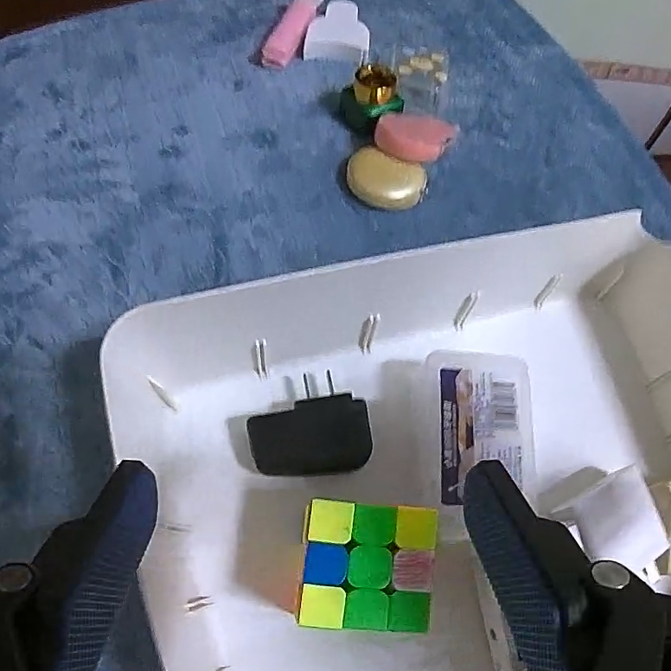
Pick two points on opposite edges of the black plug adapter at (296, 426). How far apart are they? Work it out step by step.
Actual size ≈ 5.8 cm
Edge pixels: (246, 433), (369, 418)
Size in pixels = √((369 - 246)² + (433 - 418)²) = 124 px
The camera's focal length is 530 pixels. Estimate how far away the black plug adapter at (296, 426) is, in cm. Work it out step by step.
Depth = focal length · actual size / size in pixels = 530 · 5.8 / 124 = 24.8 cm
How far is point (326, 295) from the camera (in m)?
0.229
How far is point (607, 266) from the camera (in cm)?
28.7
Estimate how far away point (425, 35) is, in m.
0.423
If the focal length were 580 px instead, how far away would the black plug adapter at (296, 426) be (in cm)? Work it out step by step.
Depth = focal length · actual size / size in pixels = 580 · 5.8 / 124 = 27.1 cm
